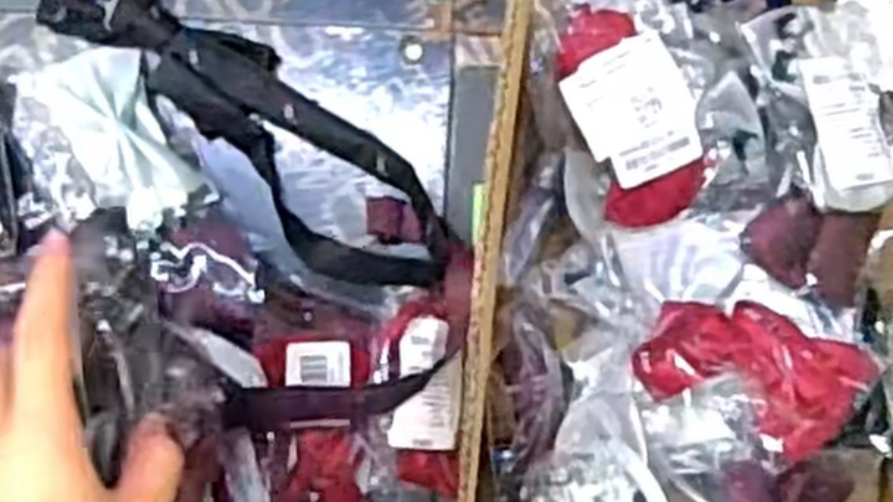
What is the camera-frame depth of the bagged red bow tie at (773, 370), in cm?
46.8
